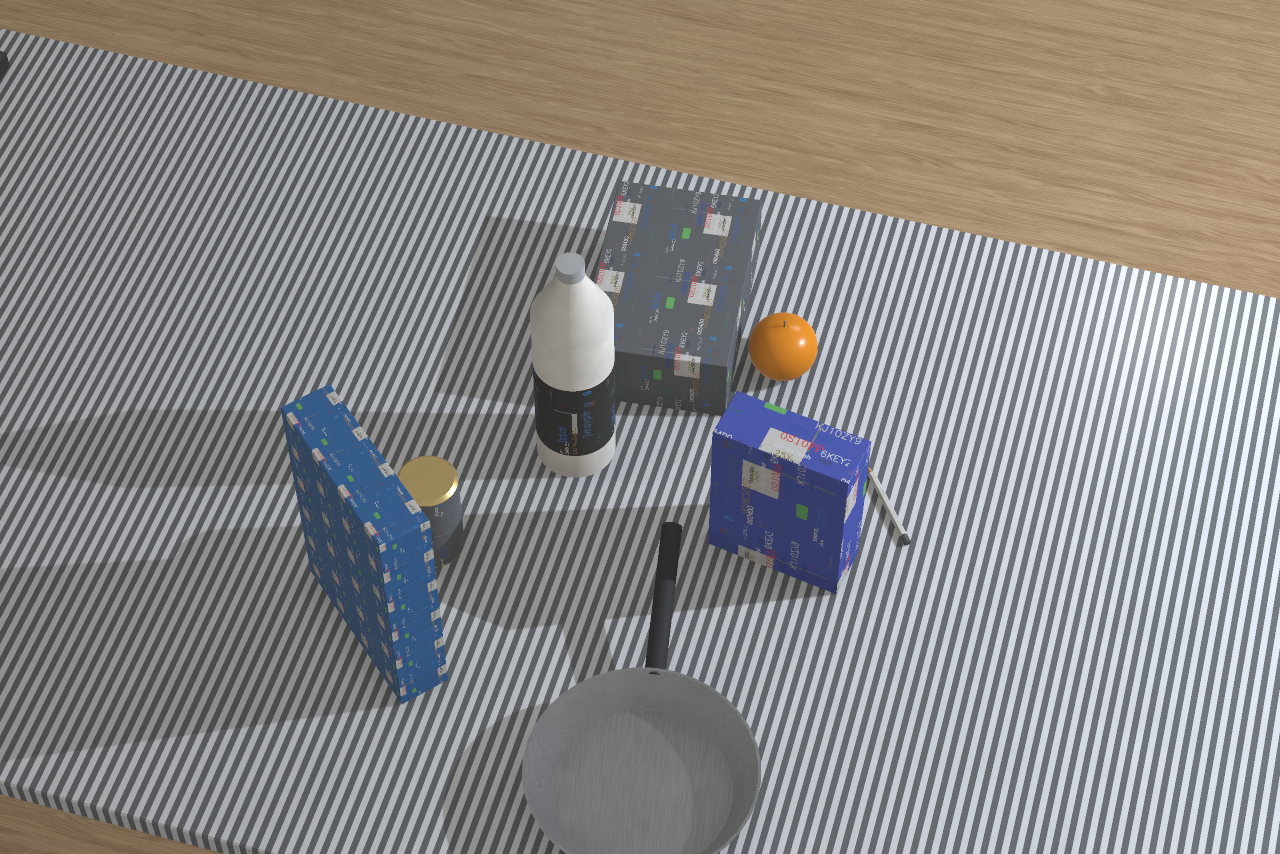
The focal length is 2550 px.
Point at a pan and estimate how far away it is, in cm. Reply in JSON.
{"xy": [643, 753], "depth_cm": 261.5}
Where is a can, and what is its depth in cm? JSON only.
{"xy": [437, 503], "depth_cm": 266.5}
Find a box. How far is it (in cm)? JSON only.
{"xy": [678, 292], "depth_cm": 287.6}
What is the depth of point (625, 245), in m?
2.92
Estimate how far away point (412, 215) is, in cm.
306.8
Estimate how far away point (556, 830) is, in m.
2.55
